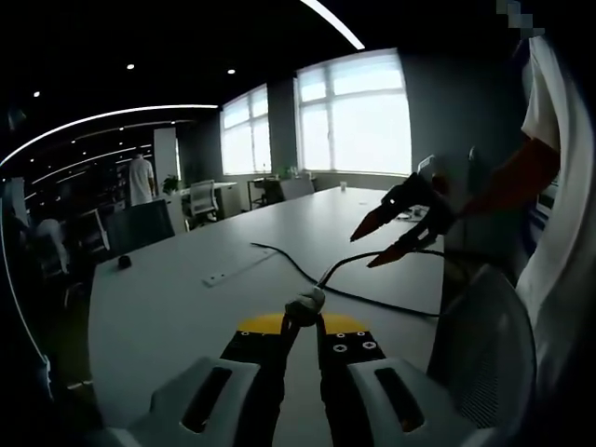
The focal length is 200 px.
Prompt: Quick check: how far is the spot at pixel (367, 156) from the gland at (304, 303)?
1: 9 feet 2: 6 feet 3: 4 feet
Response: 1

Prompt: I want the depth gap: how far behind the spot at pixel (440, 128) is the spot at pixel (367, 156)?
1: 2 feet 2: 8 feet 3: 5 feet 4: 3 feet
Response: 4

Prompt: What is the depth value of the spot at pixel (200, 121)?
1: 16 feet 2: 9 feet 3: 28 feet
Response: 1

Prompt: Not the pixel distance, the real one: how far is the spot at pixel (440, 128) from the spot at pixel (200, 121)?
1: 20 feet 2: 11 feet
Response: 1

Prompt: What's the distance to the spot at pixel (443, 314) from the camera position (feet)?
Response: 1 foot.

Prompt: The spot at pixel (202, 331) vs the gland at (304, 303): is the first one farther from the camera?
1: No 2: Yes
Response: 2

